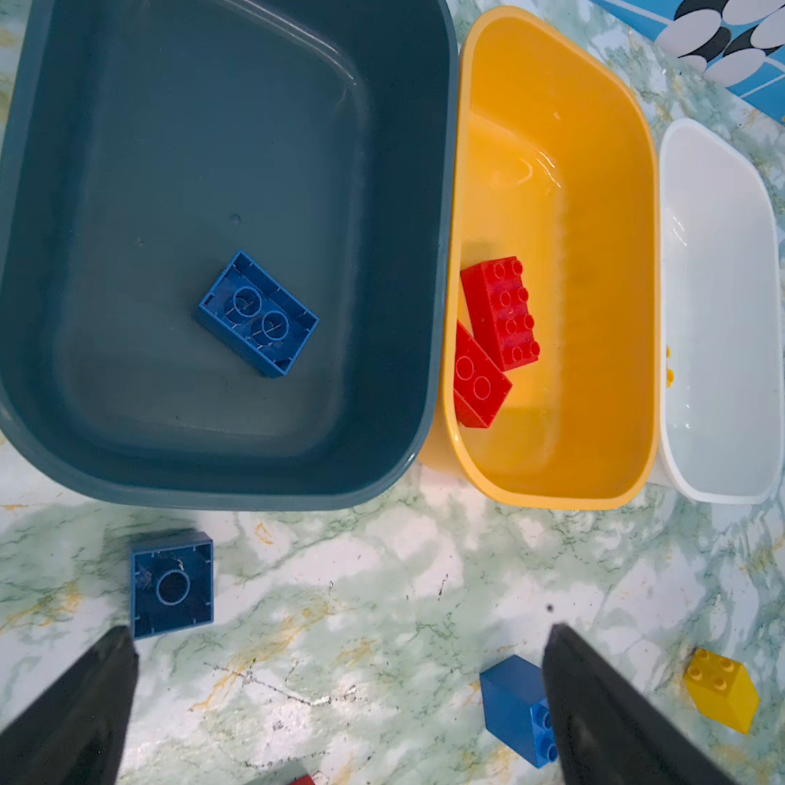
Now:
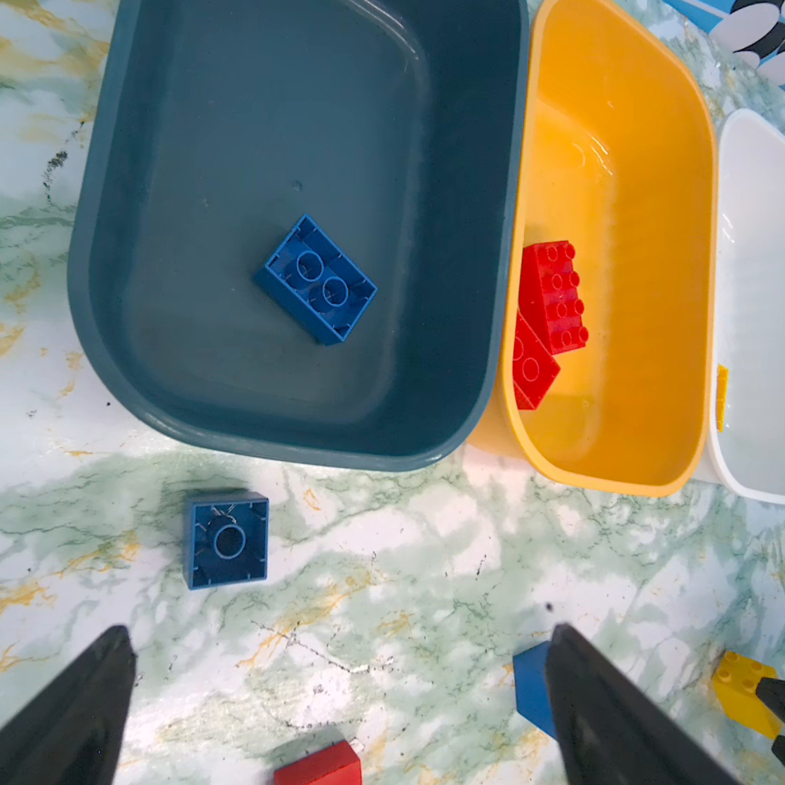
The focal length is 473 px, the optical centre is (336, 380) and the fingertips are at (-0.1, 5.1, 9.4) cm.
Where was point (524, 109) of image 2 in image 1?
[456, 131]
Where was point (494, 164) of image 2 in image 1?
[429, 190]
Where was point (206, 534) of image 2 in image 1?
[149, 580]
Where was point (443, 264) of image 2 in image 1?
[386, 290]
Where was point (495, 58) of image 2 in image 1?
[427, 81]
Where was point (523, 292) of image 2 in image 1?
[471, 311]
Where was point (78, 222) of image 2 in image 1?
out of view
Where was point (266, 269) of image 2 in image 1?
[201, 307]
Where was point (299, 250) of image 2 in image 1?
[238, 286]
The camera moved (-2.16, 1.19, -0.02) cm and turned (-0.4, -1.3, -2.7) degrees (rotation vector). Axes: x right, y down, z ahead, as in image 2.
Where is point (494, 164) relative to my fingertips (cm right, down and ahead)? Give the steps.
Same point in image 1: (429, 190)
Lens distortion: small
Without the rotation = (429, 190) rotated by (0.4, 1.3, 2.7) degrees = (449, 190)
Shift in x = 449 - 494 = -45 px
Pixels from centre = 449 - 336 = 113 px
Depth = (focal length · move right - pixels from centre · move ahead) / shift = (473 · (-2.16) - 113 · (-0.02)) / (-45) = (-1021.68 - (-2.26)) / (-45) = -1019.42 / (-45) = 22.7 cm
Right of the camera ≈ 7.6 cm
Down from the camera ≈ -9.6 cm
Offset = (right, down, depth) - fingertips = (7.6, -9.6, 22.7) - (-0.1, 5.1, 9.4) = (7.7, -14.7, 13.3) cm
Would closing now pinch that exact spot? no
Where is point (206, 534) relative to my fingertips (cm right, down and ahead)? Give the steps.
Same point in image 1: (149, 580)
Lens distortion: small
Without the rotation = (149, 580) rotated by (0.4, 1.3, 2.7) degrees = (153, 566)
Shift in x = 153 - 206 = -53 px
Pixels from centre = 153 - 336 = -183 px
Depth = (focal length · move right - pixels from centre · move ahead) / shift = (473 · (-2.16) - (-183) · (-0.02)) / (-53) = (-1021.68 - 3.66) / (-53) = -1025.34 / (-53) = 19.3 cm
Right of the camera ≈ -5.3 cm
Down from the camera ≈ 5.9 cm
Offset = (right, down, depth) - fingertips = (-5.3, 5.9, 19.3) - (-0.1, 5.1, 9.4) = (-5.2, 0.8, 9.9) cm
Would closing now pinch that exact spot? no
